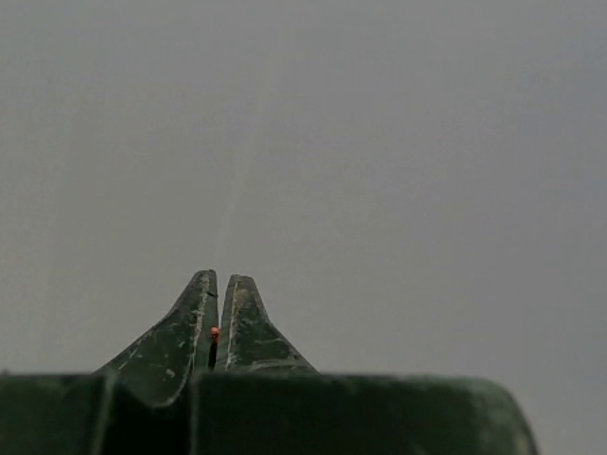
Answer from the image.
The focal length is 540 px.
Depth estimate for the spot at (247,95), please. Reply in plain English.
0.541 m or so.
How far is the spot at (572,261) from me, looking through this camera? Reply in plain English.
I'd say 0.632 m.
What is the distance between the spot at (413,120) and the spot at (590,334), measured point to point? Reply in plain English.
Somewhere around 0.347 m.
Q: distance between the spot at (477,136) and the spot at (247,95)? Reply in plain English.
Around 0.241 m, point to point.
